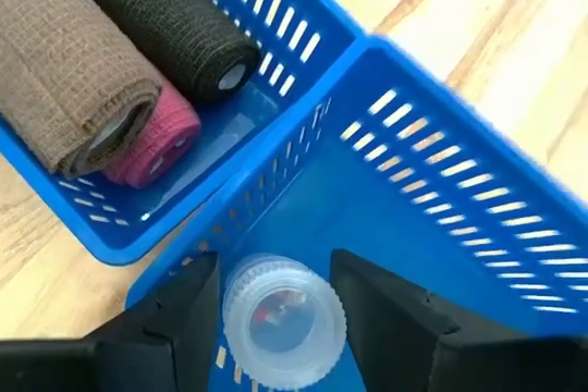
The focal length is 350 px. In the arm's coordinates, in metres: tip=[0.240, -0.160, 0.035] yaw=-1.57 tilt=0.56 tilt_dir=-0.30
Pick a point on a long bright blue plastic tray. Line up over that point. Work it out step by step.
Long bright blue plastic tray: at (458, 207)
Where the gripper would land: (276, 261)
Error right in the picture: about 0.094 m
Error up in the picture: about 0.024 m
Picture right, in the arm's axes = (cos(yaw), sin(yaw)) = (cos(-1.57), sin(-1.57)) = (0.001, -1.000)
Picture up, in the arm's axes = (-sin(yaw), cos(yaw)) = (1.000, 0.001)
Move = error right * picture right + error up * picture up = 0.094 * (0.001, -1.000) + 0.024 * (1.000, 0.001) = (0.024, -0.094) m
Goal = tip + move = (0.240, -0.160) + (0.024, -0.094) = (0.264, -0.254) m
Length of the move = sqrt(0.024^2 + (-0.094)^2) = 0.097 m
Already lined up (within 0.02 m)? 0.097 >= 0.02, so no
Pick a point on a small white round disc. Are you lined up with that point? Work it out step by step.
Small white round disc: at (281, 322)
Where the gripper would land: (276, 261)
Error right in the picture: about 0.000 m
Error up in the picture: about -0.018 m
Picture right, in the arm's axes = (cos(yaw), sin(yaw)) = (cos(-1.57), sin(-1.57)) = (0.001, -1.000)
Picture up, in the arm's axes = (-sin(yaw), cos(yaw)) = (1.000, 0.001)
Move = error right * picture right + error up * picture up = 0.000 * (0.001, -1.000) + (-0.018) * (1.000, 0.001) = (-0.018, 0.000) m
Goal = tip + move = (0.240, -0.160) + (-0.018, 0.000) = (0.222, -0.160) m
Length of the move = sqrt((-0.018)^2 + 0.000^2) = 0.018 m
Lined up (within 0.02 m)? 0.018 < 0.02, so yes
